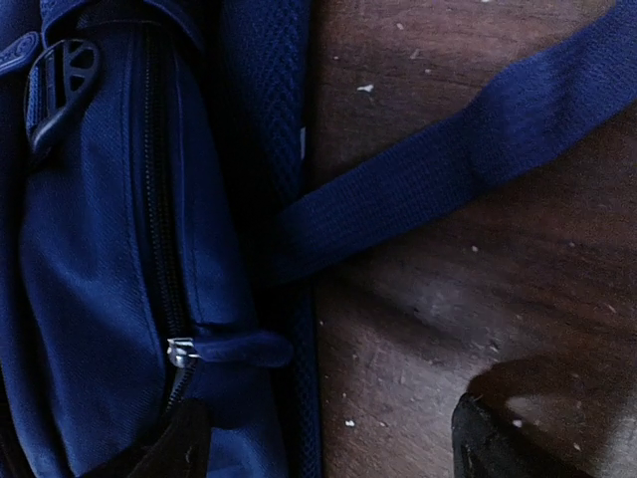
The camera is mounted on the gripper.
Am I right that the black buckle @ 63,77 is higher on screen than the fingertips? Yes
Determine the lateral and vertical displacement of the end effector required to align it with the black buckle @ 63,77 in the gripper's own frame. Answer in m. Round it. Left: 0.09 m; up: 0.10 m
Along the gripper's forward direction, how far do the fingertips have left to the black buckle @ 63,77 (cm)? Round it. 4 cm
